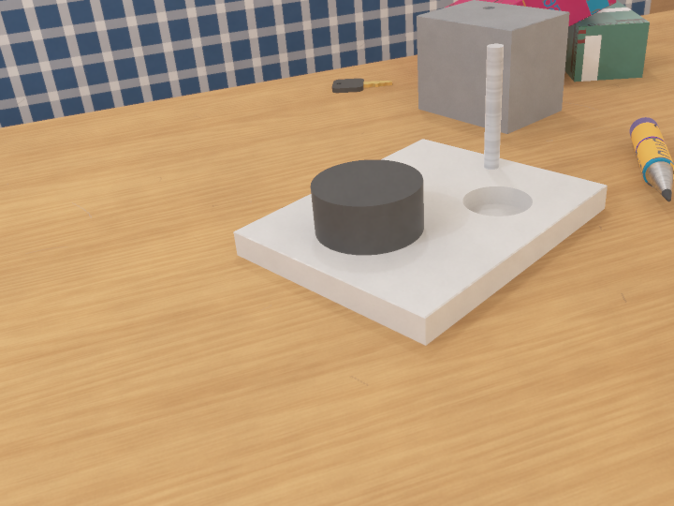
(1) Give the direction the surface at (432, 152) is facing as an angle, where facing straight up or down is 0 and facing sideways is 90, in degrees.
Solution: 0 degrees
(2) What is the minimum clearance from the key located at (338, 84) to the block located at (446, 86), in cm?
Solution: 5.4 centimetres
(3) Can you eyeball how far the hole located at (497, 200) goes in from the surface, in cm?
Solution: 1.0 centimetres
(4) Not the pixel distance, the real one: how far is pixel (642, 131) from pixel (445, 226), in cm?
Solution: 15.0 centimetres
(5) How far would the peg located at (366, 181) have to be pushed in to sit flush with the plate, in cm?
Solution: 2.3 centimetres
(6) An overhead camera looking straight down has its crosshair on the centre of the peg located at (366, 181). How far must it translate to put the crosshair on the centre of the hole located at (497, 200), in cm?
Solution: 6.4 centimetres
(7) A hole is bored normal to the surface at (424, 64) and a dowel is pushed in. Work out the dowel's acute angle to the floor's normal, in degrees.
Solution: 90 degrees
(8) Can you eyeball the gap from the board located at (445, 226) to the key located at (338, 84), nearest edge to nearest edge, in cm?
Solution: 14.3 centimetres
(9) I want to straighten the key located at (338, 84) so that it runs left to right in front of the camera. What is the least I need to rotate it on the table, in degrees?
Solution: 5 degrees
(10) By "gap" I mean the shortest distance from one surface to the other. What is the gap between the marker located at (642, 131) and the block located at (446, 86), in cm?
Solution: 6.2 centimetres
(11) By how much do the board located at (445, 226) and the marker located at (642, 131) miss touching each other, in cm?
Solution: 2.5 centimetres
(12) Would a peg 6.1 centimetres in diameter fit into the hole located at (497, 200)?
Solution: No
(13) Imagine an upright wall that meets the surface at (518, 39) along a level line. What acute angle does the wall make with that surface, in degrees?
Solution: 0 degrees
